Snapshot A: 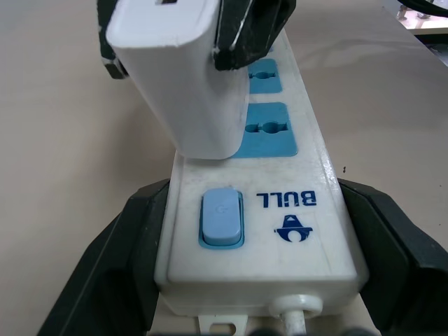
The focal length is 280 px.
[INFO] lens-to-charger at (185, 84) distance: 6.1 centimetres.
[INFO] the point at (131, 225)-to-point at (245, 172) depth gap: 2.3 centimetres.
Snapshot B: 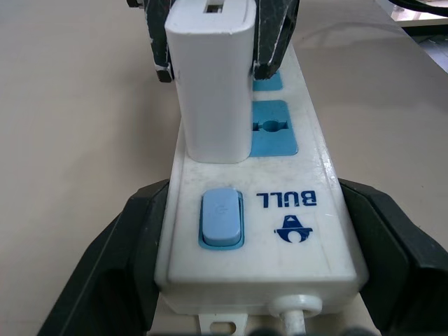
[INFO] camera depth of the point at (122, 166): 13.6 centimetres.
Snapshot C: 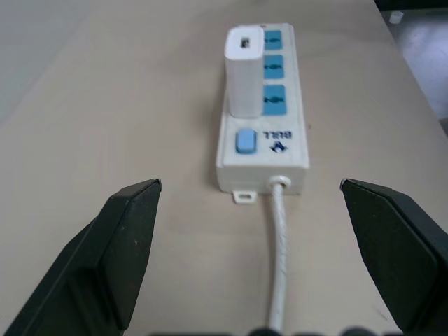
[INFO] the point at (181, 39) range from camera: 32.9 centimetres.
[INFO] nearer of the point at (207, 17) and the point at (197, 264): The point at (197, 264).
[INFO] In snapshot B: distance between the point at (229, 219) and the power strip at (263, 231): 1.1 centimetres.
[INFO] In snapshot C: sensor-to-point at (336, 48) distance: 29.5 centimetres.
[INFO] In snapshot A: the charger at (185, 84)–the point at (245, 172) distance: 4.2 centimetres.
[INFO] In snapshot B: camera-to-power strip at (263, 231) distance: 8.0 centimetres.
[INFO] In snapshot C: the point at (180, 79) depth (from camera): 28.5 centimetres.
